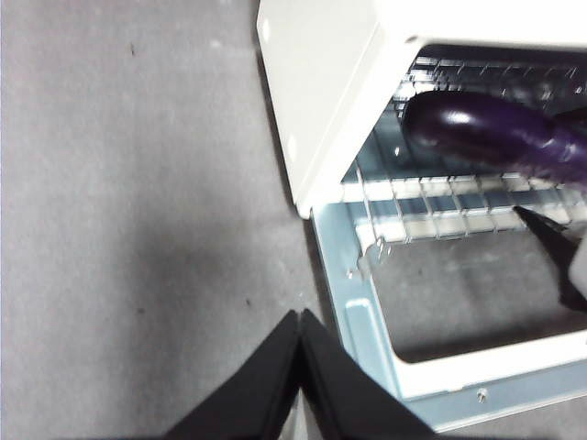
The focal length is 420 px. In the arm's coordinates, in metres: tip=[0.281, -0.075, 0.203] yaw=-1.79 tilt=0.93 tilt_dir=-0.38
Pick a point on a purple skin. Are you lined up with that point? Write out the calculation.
Purple skin: at (475, 127)
Spot straight below the gripper: (246, 410)
Offset right in the image: about 0.110 m
Offset up in the image: about 0.132 m
Image right, in the arm's axes = (cos(yaw), sin(yaw)) = (cos(-1.79), sin(-1.79)) = (-0.217, -0.976)
Image up, in the arm's axes = (-sin(yaw), cos(yaw)) = (0.976, -0.217)
Move = offset right * image right + offset up * image up = 0.110 * (-0.217, -0.976) + 0.132 * (0.976, -0.217) = (0.105, -0.136) m
New position = tip + move = (0.281, -0.075) + (0.105, -0.136) = (0.386, -0.211) m
Distance to move = sqrt(0.105^2 + (-0.136)^2) = 0.172 m
Lined up (within 0.02 m)? 0.172 >= 0.02, so no
